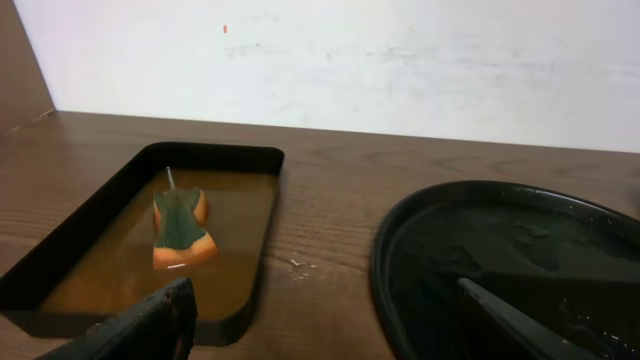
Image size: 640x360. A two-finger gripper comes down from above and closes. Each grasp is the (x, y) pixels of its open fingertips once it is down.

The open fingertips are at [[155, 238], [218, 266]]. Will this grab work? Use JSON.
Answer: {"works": false, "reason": "finger_hits_object"}

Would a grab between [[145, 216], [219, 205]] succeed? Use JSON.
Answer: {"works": true}

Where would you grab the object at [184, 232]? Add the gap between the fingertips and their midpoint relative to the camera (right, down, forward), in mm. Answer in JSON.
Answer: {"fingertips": [[146, 238], [212, 226]], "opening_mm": 64, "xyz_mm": [-148, 54, 337]}

